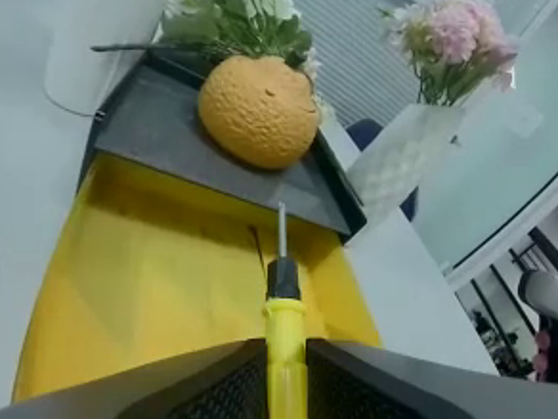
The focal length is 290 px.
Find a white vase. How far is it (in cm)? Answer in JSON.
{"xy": [415, 140], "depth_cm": 26.5}
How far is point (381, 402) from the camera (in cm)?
6.1
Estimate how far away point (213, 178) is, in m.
0.180
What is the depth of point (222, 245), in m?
0.220
